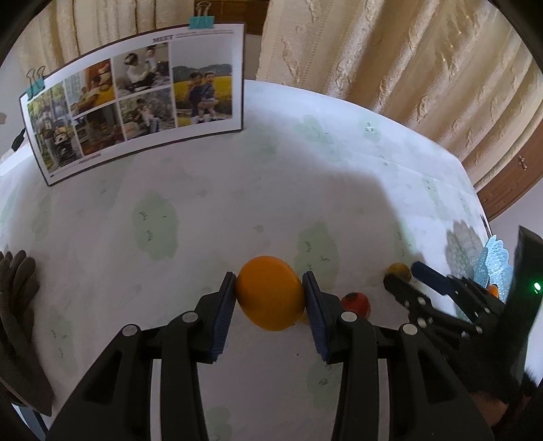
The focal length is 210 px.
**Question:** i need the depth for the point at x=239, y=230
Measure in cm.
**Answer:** 18.6

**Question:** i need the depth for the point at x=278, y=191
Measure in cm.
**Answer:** 21.3

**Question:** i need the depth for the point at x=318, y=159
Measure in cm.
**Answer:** 24.6

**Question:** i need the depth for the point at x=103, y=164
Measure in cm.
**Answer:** 19.1

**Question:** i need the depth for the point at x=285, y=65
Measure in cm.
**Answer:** 43.6

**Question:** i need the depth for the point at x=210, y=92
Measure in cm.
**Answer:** 19.5

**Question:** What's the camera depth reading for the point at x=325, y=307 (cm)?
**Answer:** 8.0

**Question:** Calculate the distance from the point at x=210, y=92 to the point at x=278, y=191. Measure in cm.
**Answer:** 13.9

